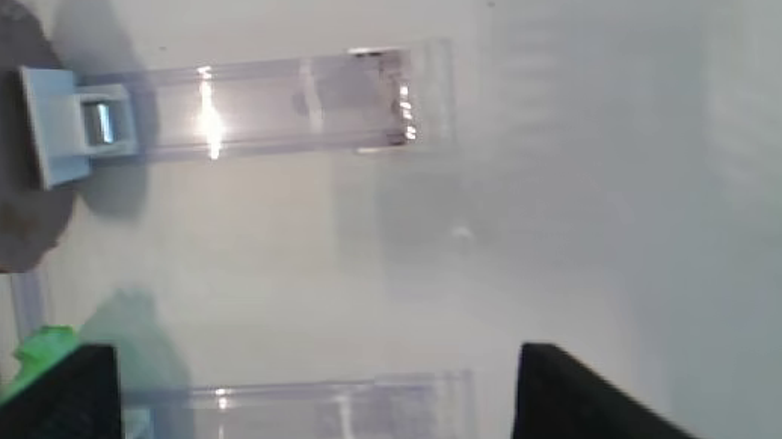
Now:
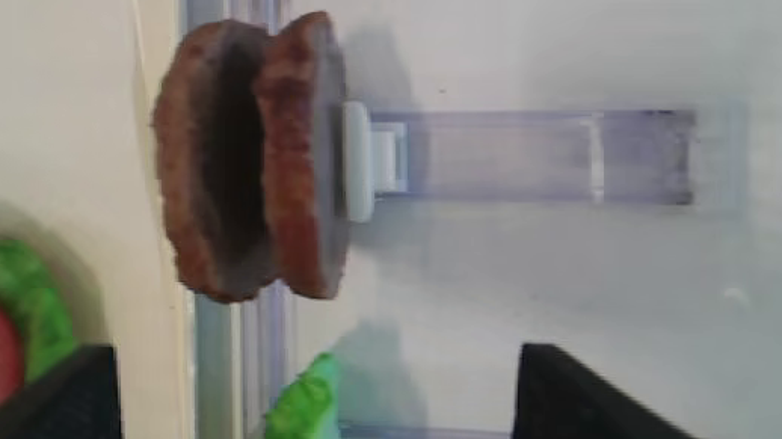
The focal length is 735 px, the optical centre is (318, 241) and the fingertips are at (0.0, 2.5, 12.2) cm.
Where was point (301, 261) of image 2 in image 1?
out of view
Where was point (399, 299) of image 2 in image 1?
[152, 263]
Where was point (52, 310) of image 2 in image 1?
out of view
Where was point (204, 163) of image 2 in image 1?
out of view
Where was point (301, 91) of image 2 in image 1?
out of view
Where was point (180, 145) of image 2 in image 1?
out of view
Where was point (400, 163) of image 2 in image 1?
[120, 125]
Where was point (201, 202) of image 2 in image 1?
out of view
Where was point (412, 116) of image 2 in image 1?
[134, 76]
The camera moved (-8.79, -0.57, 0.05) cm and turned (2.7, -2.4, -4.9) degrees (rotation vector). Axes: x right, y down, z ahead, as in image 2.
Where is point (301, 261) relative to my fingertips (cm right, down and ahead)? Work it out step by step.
Match in image 1: out of view, so can't triangulate
Estimated depth ≈ 20.7 cm
Right of the camera = (x - centre x) × depth / focal length = (301 - 318) × 20.7 / 735 = -0.5 cm
Down from the camera = (y - centre y) × depth / focal length = (261 - 241) × 20.7 / 735 = 0.6 cm
From the fingertips = (right, down, depth) - fingertips = (-0.5, 0.6, 20.7) - (0.0, 2.5, 12.2) = (-0.5, -1.9, 8.5) cm
Is that point where the fingertips would close? no
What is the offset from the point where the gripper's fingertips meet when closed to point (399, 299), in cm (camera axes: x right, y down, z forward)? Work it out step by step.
Match in image 1: (152, 263)
Lens distortion: small
Without the rotation = (152, 263) rotated by (-2.7, 2.4, 4.9) degrees = (181, 284)
Disparity in x = 181 - 399 = -218 px
Pixels from centre = 181 - 318 = -137 px
Depth = (focal length × move right - pixels from centre × move ahead) / disparity = (735 × (-8.79) - (-137) × 0.05) / (-218) = (-6460.65 - (-6.85)) / (-218) = -6453.8 / (-218) = 29.6 cm
Right of the camera = (x - centre x) × depth / focal length = (399 - 318) × 29.6 / 735 = 3.3 cm
Down from the camera = (y - centre y) × depth / focal length = (299 - 241) × 29.6 / 735 = 2.3 cm
From the fingertips = (right, down, depth) - fingertips = (3.3, 2.3, 29.6) - (0.0, 2.5, 12.2) = (3.3, -0.2, 17.4) cm
Is that point where the fingertips would close? no
